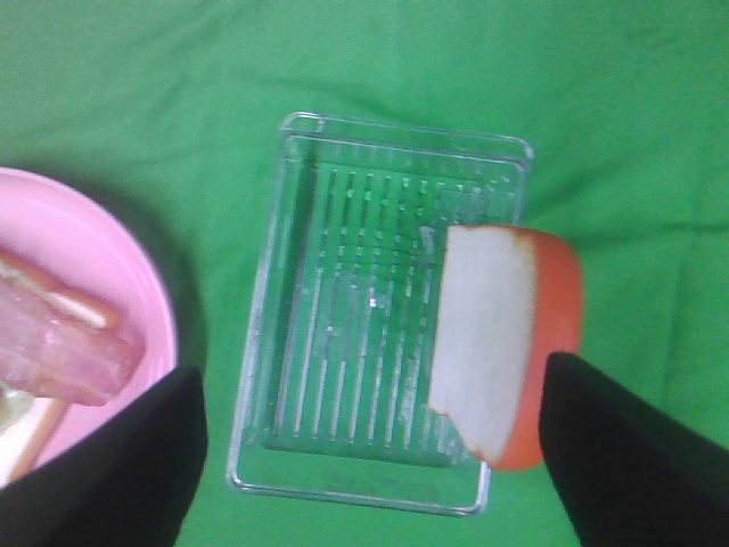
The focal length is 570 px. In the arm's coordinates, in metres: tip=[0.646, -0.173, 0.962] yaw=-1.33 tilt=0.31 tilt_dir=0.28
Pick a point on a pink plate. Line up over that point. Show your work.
Pink plate: pixel (54, 227)
Going straight down, the gripper lands at: (359, 282)
Gap right in the picture ≈ -0.178 m
Gap up in the picture ≈ 0.031 m
Picture right, in the arm's axes = (cos(yaw), sin(yaw)) = (cos(-1.33), sin(-1.33)) = (0.238, -0.971)
Picture up, in the arm's axes = (-sin(yaw), cos(yaw)) = (0.971, 0.238)
Move = gap right × picture right + gap up × picture up = -0.178 × (0.238, -0.971) + 0.031 × (0.971, 0.238) = (-0.012, 0.180) m
New position = tip + move = (0.646, -0.173) + (-0.012, 0.180) = (0.634, 0.007) m
Distance to move = √((-0.012)² + 0.180²) = 0.180 m
Already lined up (within 0.02 m)? 0.180 ≥ 0.02, so no
